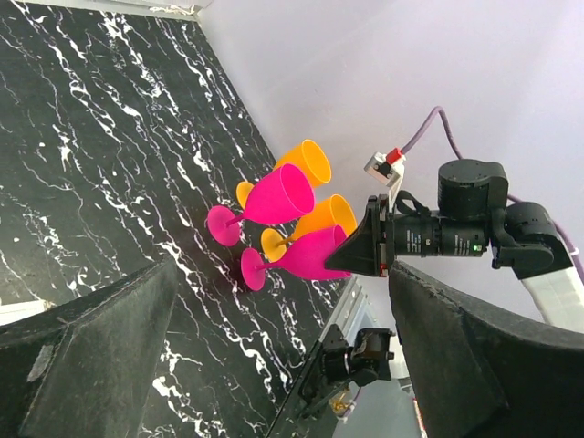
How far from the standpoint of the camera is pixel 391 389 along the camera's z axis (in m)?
0.88

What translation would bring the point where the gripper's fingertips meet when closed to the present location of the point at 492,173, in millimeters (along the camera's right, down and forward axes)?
(227, -71, 238)

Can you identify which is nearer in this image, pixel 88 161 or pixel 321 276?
pixel 88 161

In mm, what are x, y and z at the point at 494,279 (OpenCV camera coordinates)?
(459, 128, 781)

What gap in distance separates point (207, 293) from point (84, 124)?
11.51 inches

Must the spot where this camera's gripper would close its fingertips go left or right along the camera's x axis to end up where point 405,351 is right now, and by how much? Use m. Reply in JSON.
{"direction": "right", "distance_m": 0.045}

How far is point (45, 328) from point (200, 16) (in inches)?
36.00

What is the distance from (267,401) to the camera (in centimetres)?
55.9

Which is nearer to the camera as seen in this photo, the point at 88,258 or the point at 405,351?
the point at 405,351

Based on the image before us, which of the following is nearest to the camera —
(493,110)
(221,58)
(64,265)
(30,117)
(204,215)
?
(64,265)

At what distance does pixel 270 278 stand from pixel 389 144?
37.9cm

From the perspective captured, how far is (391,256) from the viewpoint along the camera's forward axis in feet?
1.49

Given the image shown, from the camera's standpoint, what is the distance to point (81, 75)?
0.50 m

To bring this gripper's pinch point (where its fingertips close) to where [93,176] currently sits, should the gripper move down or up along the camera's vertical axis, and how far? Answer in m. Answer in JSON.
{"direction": "up", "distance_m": 0.077}

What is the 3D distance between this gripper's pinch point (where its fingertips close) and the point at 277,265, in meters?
0.43

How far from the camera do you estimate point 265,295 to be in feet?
2.11

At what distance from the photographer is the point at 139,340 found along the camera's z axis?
111mm

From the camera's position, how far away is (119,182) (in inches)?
19.37

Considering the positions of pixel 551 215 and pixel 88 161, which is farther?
pixel 551 215

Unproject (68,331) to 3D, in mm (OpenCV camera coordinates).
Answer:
(-47, 24, 77)

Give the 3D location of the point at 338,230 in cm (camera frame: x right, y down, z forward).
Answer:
(8.0, 1.4, 54.0)

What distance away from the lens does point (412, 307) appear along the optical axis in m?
0.12

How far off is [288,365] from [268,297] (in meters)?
0.12

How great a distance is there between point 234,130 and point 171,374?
49.3 cm

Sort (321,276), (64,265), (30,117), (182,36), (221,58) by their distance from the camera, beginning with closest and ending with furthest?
(64,265) → (30,117) → (321,276) → (182,36) → (221,58)

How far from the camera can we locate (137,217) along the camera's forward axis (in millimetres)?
494

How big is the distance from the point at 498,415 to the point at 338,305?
77.7 cm
